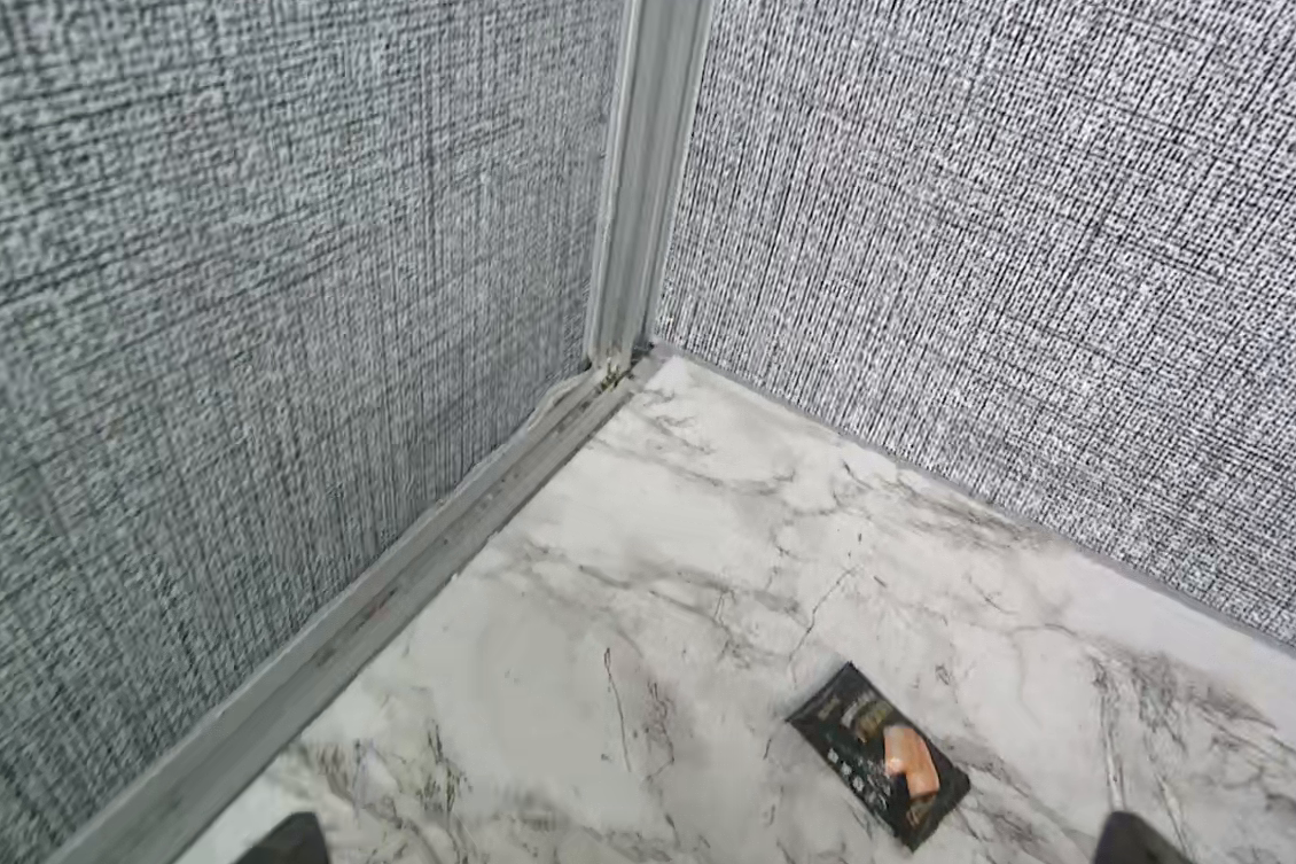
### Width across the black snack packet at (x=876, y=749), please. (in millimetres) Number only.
39

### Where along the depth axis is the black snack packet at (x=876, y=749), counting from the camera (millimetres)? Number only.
350

